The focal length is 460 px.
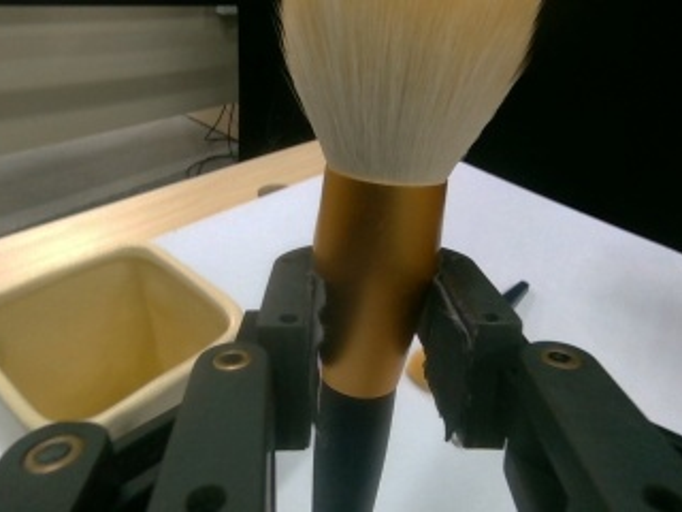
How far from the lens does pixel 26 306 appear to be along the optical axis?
17.8 cm

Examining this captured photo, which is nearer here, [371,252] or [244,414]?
[244,414]

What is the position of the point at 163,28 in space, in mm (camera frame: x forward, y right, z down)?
(1476, -578, -737)

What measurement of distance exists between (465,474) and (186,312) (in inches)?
7.11

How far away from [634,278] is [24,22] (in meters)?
1.442

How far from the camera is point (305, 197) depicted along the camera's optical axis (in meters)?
0.489

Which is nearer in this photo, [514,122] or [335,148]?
[335,148]

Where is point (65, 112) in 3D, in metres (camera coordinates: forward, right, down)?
(1.342, -0.821, -0.428)

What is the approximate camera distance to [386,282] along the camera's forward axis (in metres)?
0.085

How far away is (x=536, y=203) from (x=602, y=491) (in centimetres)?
57.5

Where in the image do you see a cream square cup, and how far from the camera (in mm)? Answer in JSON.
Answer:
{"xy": [90, 329], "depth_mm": 206}

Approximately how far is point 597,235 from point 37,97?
1417 millimetres

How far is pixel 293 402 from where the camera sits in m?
0.074

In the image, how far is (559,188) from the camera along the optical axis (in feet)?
3.322

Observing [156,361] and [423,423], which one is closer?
[156,361]

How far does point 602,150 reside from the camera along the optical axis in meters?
0.925

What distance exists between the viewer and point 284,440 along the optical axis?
0.076 meters

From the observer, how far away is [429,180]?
0.082 meters

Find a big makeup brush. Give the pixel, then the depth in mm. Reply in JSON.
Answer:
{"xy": [380, 289], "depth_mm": 85}
